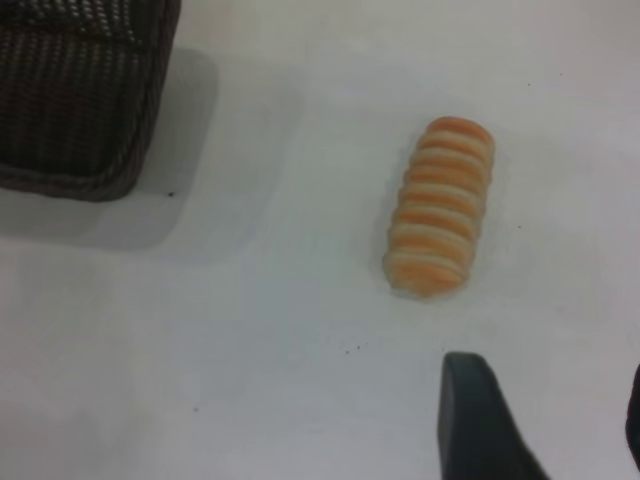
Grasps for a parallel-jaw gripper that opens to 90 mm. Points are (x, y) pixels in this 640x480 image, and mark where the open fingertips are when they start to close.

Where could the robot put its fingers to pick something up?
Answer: [[383, 198], [495, 226]]

